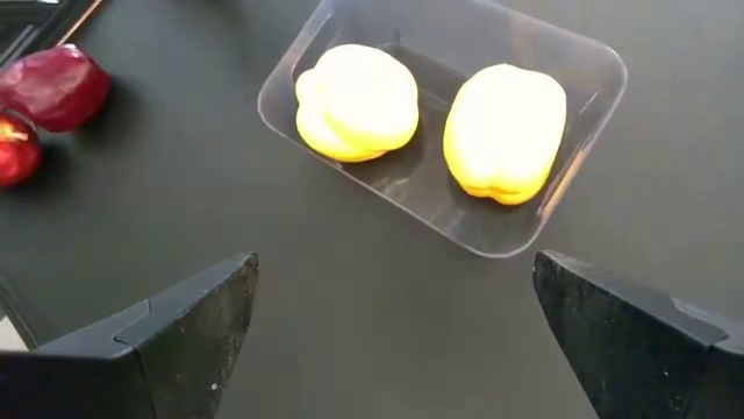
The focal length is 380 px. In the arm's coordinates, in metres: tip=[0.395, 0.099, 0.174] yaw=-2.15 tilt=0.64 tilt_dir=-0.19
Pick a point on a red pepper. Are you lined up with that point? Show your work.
Red pepper: pixel (55, 83)
Where the gripper would land if it went straight down: (451, 287)
Offset right in the picture ≈ -0.362 m
Offset up in the picture ≈ 0.190 m
Picture right, in the arm's axes = (cos(yaw), sin(yaw)) = (cos(-2.15), sin(-2.15)) = (-0.547, -0.837)
Picture up, in the arm's axes = (-sin(yaw), cos(yaw)) = (0.837, -0.547)
Move = offset right × picture right + offset up × picture up = -0.362 × (-0.547, -0.837) + 0.190 × (0.837, -0.547) = (0.357, 0.199) m
New position = tip + move = (0.395, 0.099) + (0.357, 0.199) = (0.752, 0.298) m
Distance to move = √(0.357² + 0.199²) = 0.409 m
Lined up (within 0.02 m)? 0.409 ≥ 0.02, so no
